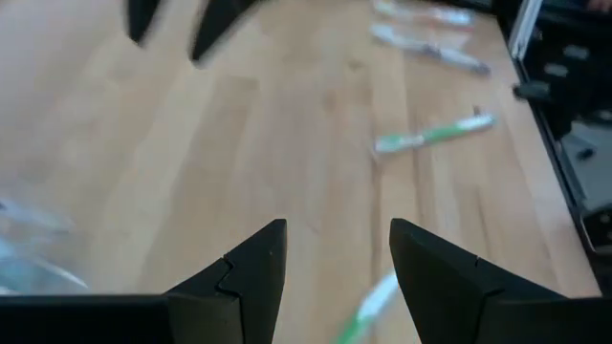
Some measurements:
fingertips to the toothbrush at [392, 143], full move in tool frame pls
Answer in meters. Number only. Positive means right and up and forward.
(0.084, -0.031, 0.244)

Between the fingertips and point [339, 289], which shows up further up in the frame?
The fingertips

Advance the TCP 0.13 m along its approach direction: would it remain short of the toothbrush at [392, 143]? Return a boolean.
True

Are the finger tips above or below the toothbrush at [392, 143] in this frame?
Below

